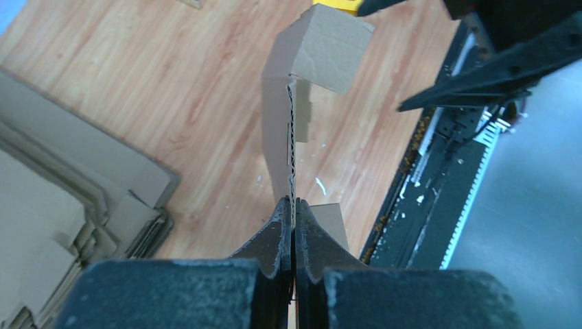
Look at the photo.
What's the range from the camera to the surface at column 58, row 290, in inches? 15.0in
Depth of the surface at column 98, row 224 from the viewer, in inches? 17.0in
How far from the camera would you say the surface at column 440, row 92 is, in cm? 22.3cm
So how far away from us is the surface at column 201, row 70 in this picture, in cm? 51.8cm
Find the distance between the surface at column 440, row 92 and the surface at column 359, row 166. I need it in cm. 30.8cm
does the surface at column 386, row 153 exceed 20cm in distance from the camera Yep
